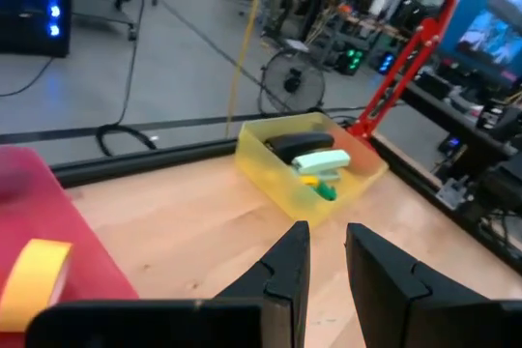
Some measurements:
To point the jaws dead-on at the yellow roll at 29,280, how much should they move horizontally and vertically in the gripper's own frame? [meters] Left: 0.182 m, down: 0.075 m
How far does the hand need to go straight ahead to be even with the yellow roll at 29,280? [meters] 0.067 m
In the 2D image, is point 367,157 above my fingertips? Yes
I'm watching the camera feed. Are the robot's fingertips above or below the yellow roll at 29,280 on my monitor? Above
